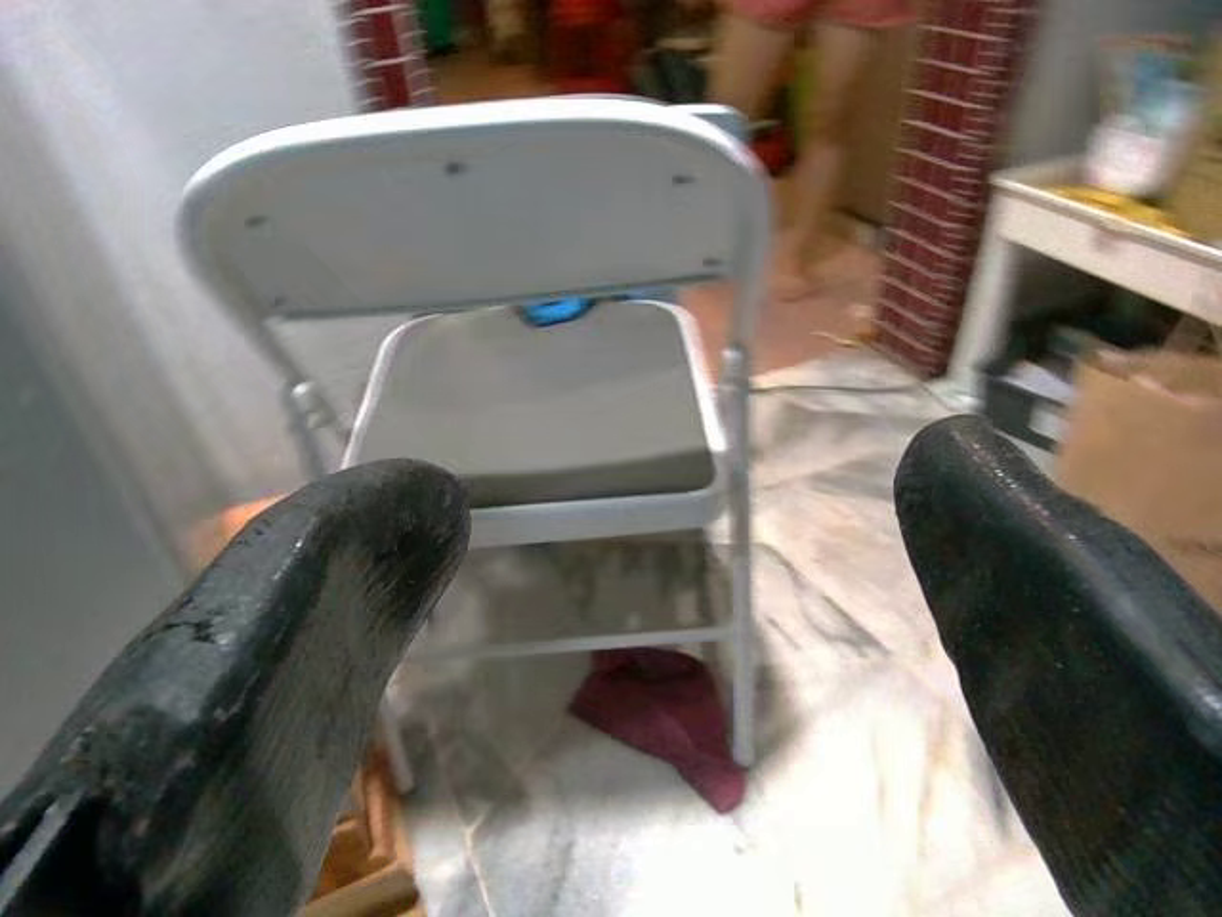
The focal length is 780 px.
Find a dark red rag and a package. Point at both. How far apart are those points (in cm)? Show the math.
Dark red rag: pixel (652, 698), depth ≈ 97.2 cm
Package: pixel (1138, 457), depth ≈ 90.9 cm
Offset across the image ≈ 64.3 cm
Depth offset = 97.2 - 90.9 = 6.3 cm
Straight-line distance = √(offset across the image² + depth offset²) = √(64.3² + 6.3²) = 64.6 cm
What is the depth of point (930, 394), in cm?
149.4
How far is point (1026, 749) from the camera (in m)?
0.07
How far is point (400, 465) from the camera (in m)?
0.09
